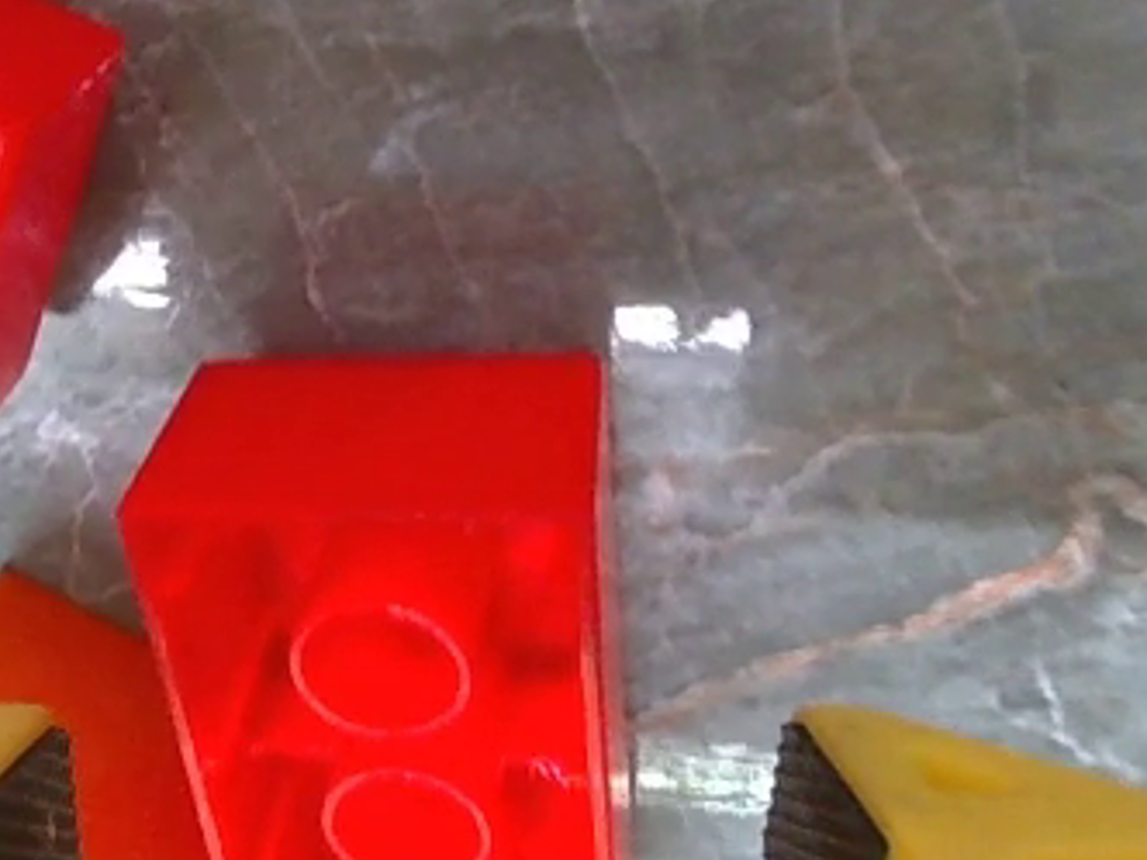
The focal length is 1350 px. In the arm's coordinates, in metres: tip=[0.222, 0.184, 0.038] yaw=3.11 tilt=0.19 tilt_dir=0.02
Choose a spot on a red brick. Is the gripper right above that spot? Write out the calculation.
Red brick: at (402, 720)
Where the gripper would land: (429, 731)
Gap right in the picture: about -0.002 m
Gap up in the picture: about 0.001 m
Picture right, in the arm's axes = (cos(yaw), sin(yaw)) = (cos(3.11), sin(3.11)) = (-1.000, 0.032)
Picture up, in the arm's axes = (-sin(yaw), cos(yaw)) = (-0.032, -1.000)
Move = gap right * picture right + gap up * picture up = -0.002 * (-1.000, 0.032) + 0.001 * (-0.032, -1.000) = (0.002, -0.001) m
Goal = tip + move = (0.222, 0.184) + (0.002, -0.001) = (0.224, 0.183) m
Distance to move = sqrt(0.002^2 + (-0.001)^2) = 0.002 m
Lined up (within 0.02 m)? 0.002 < 0.02, so yes
